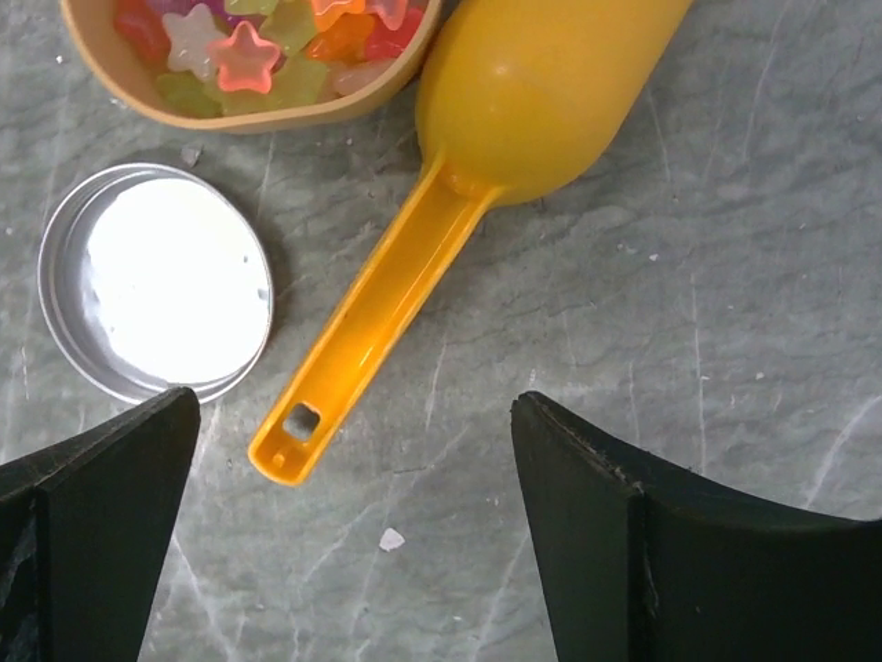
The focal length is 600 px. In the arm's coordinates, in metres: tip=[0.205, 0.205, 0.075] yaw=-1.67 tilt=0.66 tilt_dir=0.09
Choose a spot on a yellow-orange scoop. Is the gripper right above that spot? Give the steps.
Yellow-orange scoop: pixel (539, 65)
Going straight down, the gripper lands at: (378, 358)
Error right in the picture ≈ 0.043 m
Error up in the picture ≈ 0.083 m
Picture right, in the arm's axes = (cos(yaw), sin(yaw)) = (cos(-1.67), sin(-1.67)) = (-0.099, -0.995)
Picture up, in the arm's axes = (-sin(yaw), cos(yaw)) = (0.995, -0.099)
Move = error right · picture right + error up · picture up = 0.043 · (-0.099, -0.995) + 0.083 · (0.995, -0.099) = (0.078, -0.051) m
Target = tip + move = (0.205, 0.205) + (0.078, -0.051) = (0.283, 0.154) m
Length of the move = √(0.078² + (-0.051)²) = 0.093 m
Lined up (within 0.02 m)? 0.093 ≥ 0.02, so no
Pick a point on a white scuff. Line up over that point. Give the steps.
White scuff: pixel (393, 538)
Going straight down, the gripper lands at: (378, 358)
Error right in the picture ≈ 0.002 m
Error up in the picture ≈ -0.080 m
Picture right, in the arm's axes = (cos(yaw), sin(yaw)) = (cos(-1.67), sin(-1.67)) = (-0.099, -0.995)
Picture up, in the arm's axes = (-sin(yaw), cos(yaw)) = (0.995, -0.099)
Move = error right · picture right + error up · picture up = 0.002 · (-0.099, -0.995) + (-0.080) · (0.995, -0.099) = (-0.080, 0.006) m
Target = tip + move = (0.205, 0.205) + (-0.080, 0.006) = (0.125, 0.211) m
Length of the move = √((-0.080)² + 0.006²) = 0.080 m
Already lined up (within 0.02 m)? 0.080 ≥ 0.02, so no
